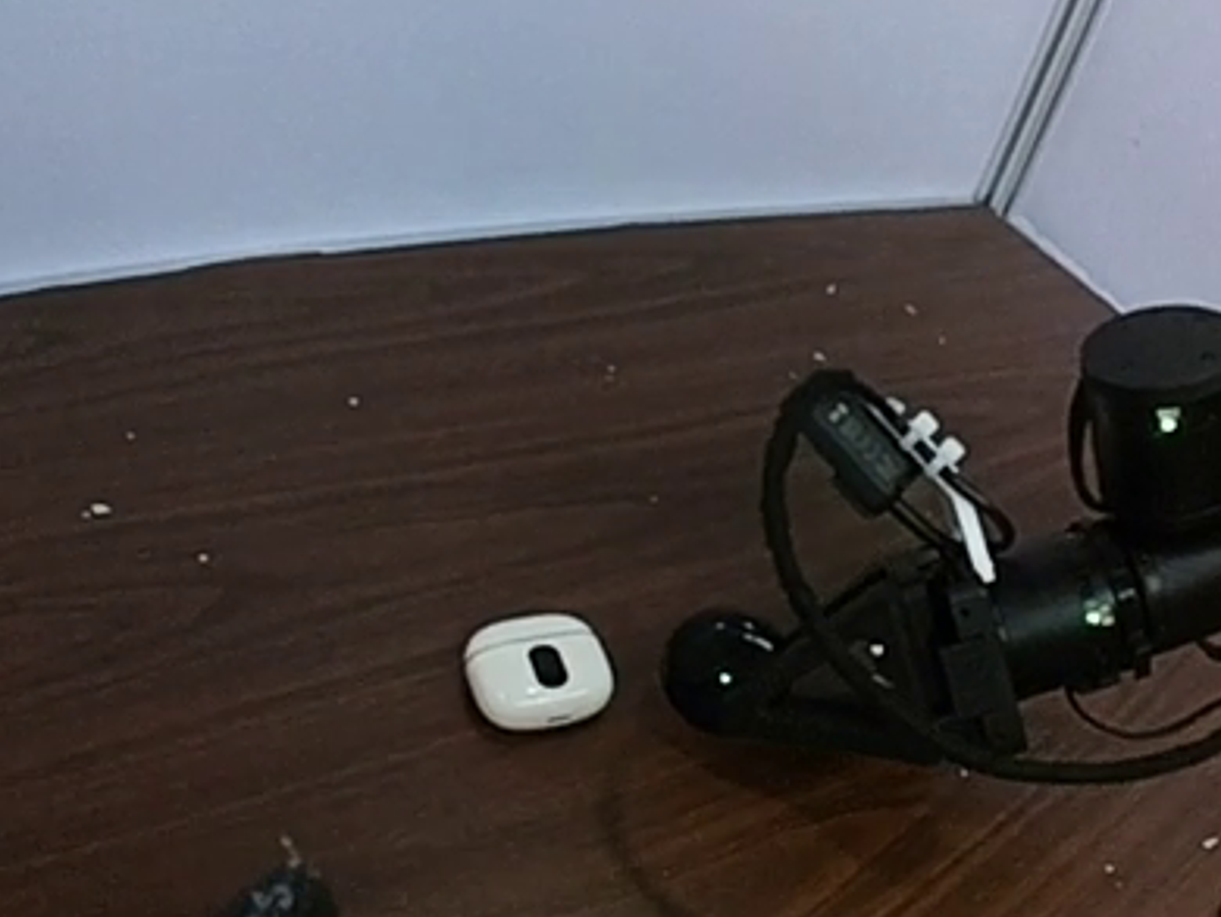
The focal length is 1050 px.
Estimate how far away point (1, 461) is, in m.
0.38
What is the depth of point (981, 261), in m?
0.83
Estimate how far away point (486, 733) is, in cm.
36.8
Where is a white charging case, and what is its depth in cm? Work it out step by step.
Position in the image: (540, 671)
Edge pixels: (469, 682), (609, 662)
Size in pixels = √((609 - 469)² + (682 - 662)²) = 141 px
Actual size ≈ 5.3 cm
Depth = focal length × actual size / size in pixels = 1050 × 5.3 / 141 = 39.5 cm
